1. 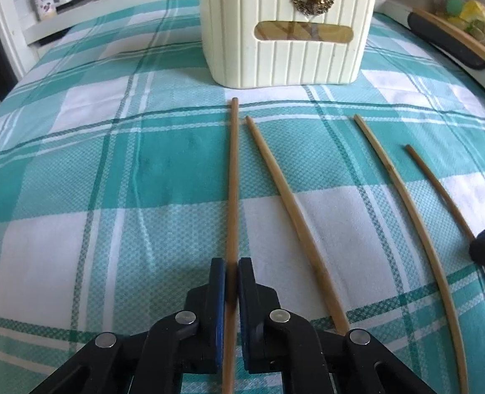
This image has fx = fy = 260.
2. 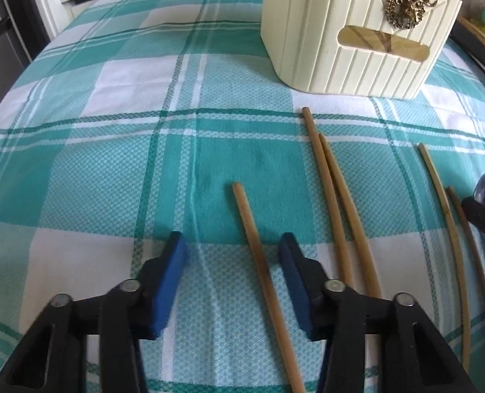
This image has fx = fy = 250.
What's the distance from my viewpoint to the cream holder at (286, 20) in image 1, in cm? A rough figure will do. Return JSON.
{"value_cm": 18}
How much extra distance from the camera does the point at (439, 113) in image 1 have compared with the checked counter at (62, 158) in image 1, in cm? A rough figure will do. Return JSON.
{"value_cm": 6}
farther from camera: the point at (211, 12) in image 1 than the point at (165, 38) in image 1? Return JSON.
{"value": false}
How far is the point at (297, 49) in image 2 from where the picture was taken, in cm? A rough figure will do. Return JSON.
{"value_cm": 15}
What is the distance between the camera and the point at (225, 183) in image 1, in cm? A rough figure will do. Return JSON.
{"value_cm": 16}
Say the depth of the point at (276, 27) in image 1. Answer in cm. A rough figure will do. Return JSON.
{"value_cm": 18}
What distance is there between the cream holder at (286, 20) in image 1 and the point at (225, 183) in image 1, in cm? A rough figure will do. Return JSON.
{"value_cm": 15}
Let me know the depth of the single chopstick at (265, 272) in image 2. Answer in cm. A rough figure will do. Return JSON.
{"value_cm": 12}
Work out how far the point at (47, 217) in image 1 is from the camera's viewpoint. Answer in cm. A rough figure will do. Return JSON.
{"value_cm": 14}
